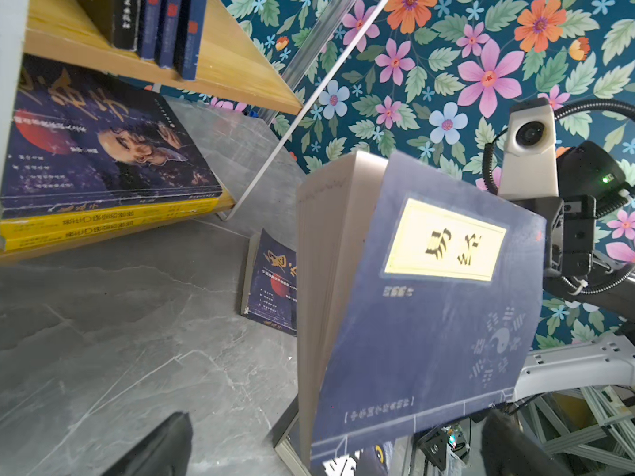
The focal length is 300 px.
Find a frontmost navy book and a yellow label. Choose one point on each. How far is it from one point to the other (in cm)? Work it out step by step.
Frontmost navy book: pixel (436, 331), depth ≈ 13.5 cm
Yellow label: pixel (445, 244), depth ≈ 12.7 cm
Gap across the image ≈ 3.7 cm
Depth gap = 13.5 - 12.7 = 0.8 cm
Distance = √(gap across the image² + depth gap²) = √(3.7² + 0.8²) = 3.8 cm
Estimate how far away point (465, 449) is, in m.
0.558
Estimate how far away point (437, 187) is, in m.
0.113
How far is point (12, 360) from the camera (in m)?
0.221
